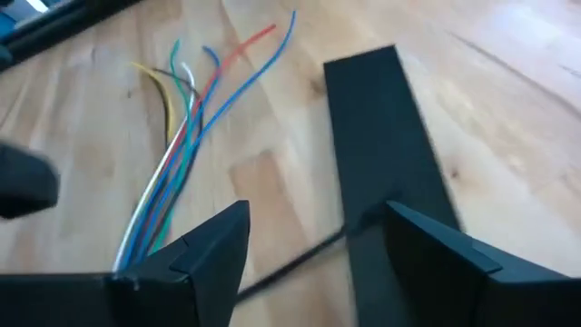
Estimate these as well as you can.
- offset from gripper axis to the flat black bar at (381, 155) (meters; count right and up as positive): (0.039, 0.003)
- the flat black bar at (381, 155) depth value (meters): 0.161
